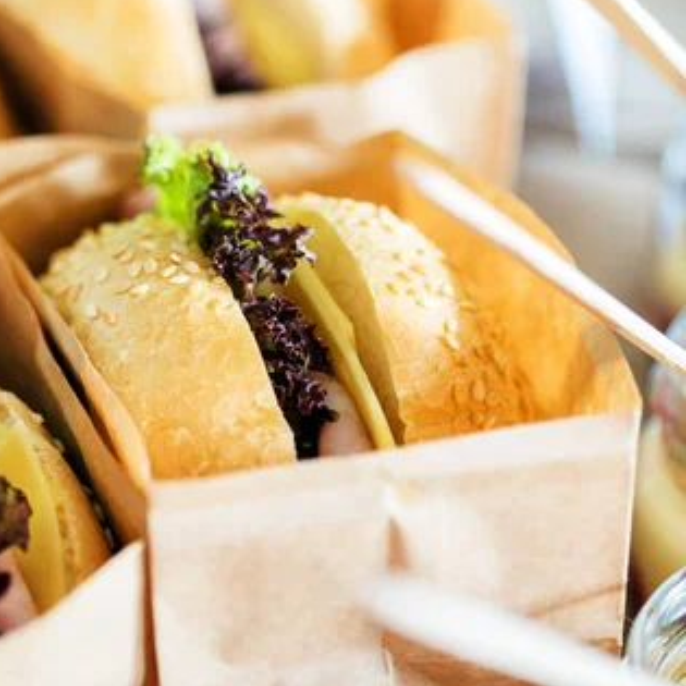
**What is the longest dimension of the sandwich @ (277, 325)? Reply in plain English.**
99 mm or so.

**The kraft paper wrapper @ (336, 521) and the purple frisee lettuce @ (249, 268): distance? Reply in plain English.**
Around 66 mm.

